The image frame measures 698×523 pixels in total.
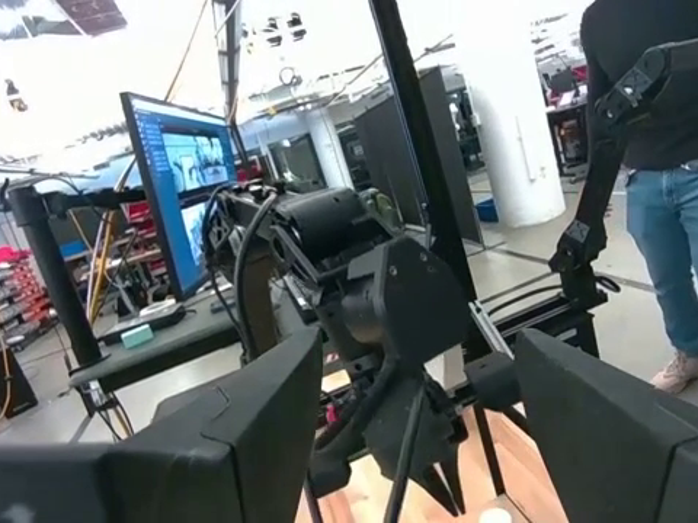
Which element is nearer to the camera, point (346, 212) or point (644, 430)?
point (644, 430)

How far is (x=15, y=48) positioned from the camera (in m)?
3.939

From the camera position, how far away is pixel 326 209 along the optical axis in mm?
306

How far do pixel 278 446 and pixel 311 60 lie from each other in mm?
5000

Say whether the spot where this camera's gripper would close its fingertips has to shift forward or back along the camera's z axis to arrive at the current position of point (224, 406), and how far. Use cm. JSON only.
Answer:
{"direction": "back", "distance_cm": 4.0}

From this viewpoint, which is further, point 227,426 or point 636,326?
point 636,326

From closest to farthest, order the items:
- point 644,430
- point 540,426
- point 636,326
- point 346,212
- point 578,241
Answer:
point 644,430
point 540,426
point 346,212
point 578,241
point 636,326

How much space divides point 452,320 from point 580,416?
0.674ft

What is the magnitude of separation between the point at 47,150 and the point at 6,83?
575mm

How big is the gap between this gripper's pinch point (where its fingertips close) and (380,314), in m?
0.155

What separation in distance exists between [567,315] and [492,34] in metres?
3.364

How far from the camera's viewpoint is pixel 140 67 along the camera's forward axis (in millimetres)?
4137

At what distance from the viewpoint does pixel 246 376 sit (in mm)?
80

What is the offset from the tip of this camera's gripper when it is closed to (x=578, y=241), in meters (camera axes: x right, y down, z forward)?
(0.413, -0.057, 0.748)

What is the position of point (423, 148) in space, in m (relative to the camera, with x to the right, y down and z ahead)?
(0.118, -0.176, 0.732)

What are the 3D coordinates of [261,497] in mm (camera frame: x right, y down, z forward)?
(-13, 34, 68)

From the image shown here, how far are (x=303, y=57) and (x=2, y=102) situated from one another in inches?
101.80

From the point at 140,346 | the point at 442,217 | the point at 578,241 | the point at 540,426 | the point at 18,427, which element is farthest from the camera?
the point at 18,427

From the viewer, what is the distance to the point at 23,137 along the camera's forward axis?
418.4 centimetres

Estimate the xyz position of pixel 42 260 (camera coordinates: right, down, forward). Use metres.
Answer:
(-0.609, -0.001, 0.970)

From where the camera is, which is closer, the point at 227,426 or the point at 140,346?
the point at 227,426

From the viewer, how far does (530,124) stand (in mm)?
3709

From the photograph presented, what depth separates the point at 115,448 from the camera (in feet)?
0.123

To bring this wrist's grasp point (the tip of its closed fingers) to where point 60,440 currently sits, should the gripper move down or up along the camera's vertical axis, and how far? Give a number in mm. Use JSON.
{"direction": "down", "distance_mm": 1020}

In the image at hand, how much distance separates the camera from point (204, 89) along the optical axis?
423.4 centimetres

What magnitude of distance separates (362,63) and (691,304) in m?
3.993

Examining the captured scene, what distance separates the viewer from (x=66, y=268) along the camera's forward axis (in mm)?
992
